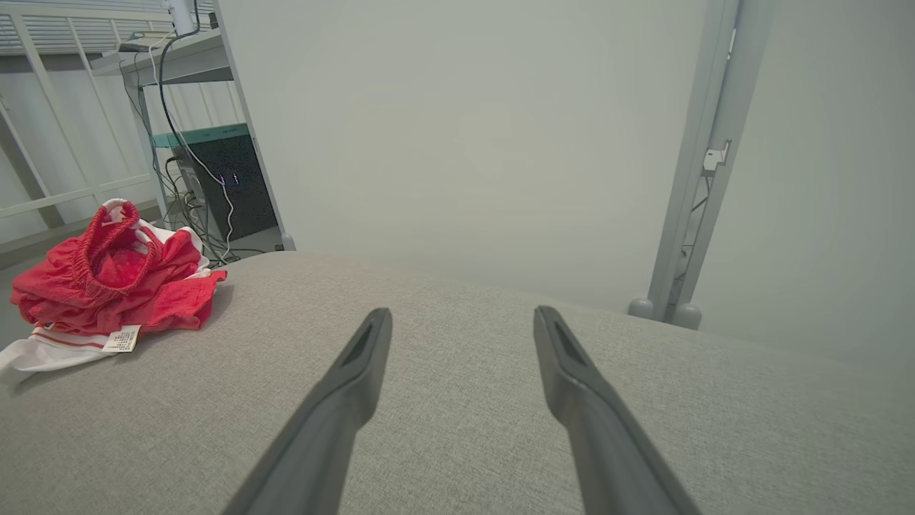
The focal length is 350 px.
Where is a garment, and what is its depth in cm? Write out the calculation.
Position in the image: (108, 279)
Endpoints: (82, 233), (121, 351)
Size in the image = √((121 - 82)² + (351 - 233)²) = 124 px
Real size ≈ 11.7 cm
Distance = focal length × real size / size in the image = 350 × 11.7 / 124 = 33.0 cm
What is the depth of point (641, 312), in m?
0.617
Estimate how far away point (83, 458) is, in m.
0.237
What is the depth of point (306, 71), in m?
0.750
